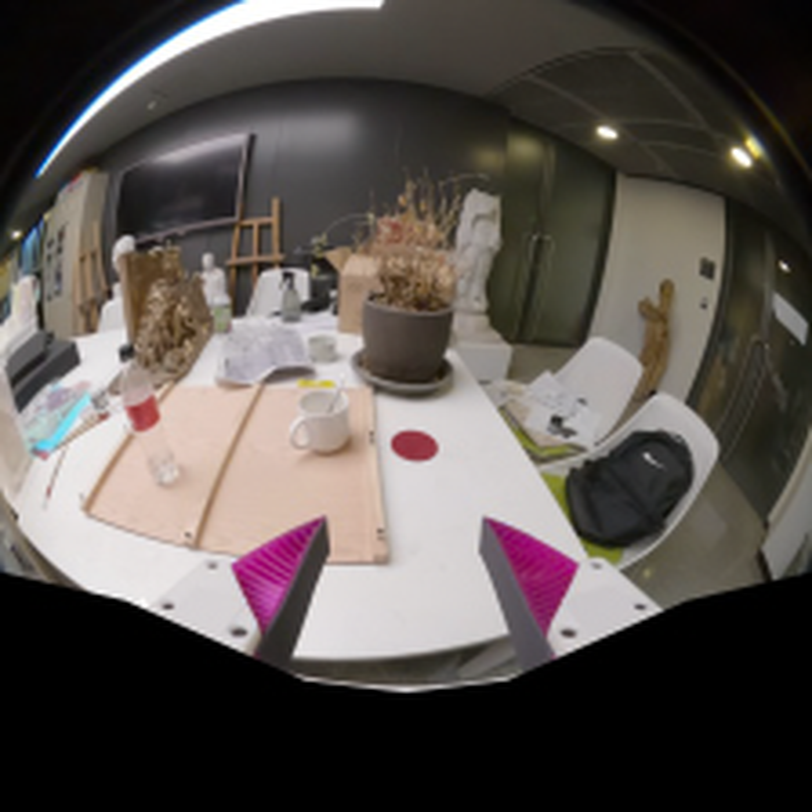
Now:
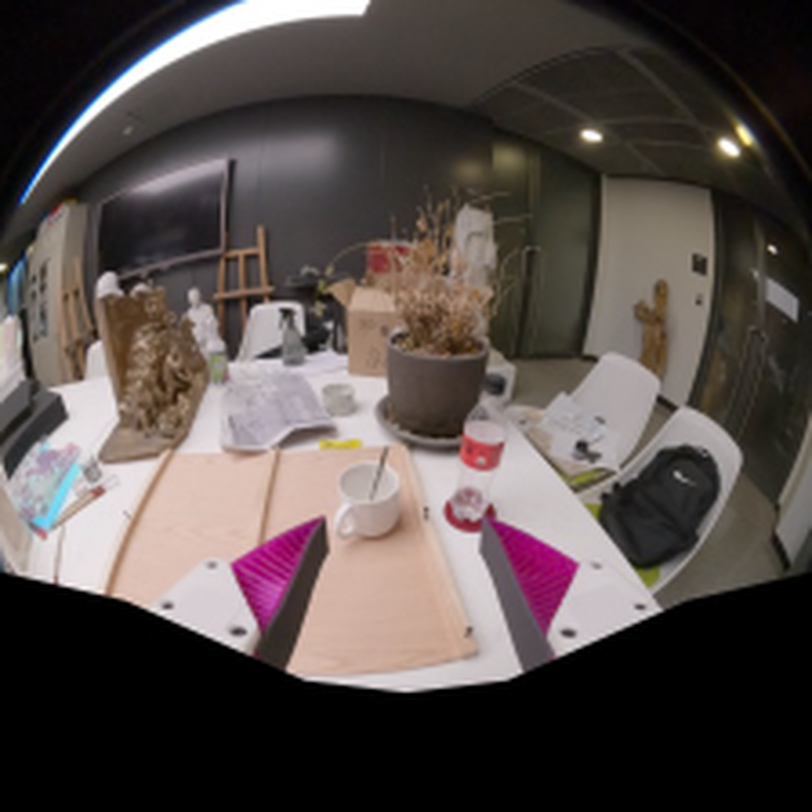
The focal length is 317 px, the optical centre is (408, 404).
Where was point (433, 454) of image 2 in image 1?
[394, 398]
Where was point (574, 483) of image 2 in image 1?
[544, 454]
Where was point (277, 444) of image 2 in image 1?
[261, 380]
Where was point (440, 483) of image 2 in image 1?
[395, 421]
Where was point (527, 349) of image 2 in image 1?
[530, 334]
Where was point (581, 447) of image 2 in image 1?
[556, 422]
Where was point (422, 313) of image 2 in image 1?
[393, 273]
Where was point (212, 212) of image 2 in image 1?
[229, 182]
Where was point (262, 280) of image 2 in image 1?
[274, 248]
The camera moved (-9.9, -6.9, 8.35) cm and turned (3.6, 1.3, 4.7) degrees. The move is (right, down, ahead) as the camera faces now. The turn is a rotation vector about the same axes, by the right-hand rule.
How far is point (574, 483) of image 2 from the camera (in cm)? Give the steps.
In image 1: (544, 454)
Lens distortion: too large to triangulate
Estimated depth ≈ 97.2 cm
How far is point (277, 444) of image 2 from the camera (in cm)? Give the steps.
In image 1: (261, 380)
Lens distortion: too large to triangulate
Estimated depth ≈ 63.3 cm
